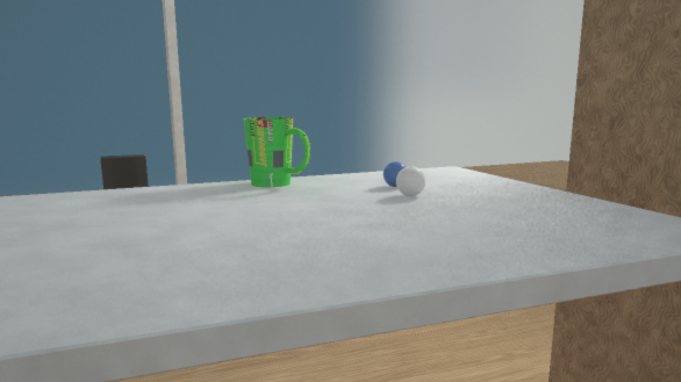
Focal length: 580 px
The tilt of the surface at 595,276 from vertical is 0°.
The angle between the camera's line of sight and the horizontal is 10°.
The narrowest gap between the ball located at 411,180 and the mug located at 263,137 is 14.7 cm.
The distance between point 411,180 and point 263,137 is 24.5 cm.
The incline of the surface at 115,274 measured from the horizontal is 0°.
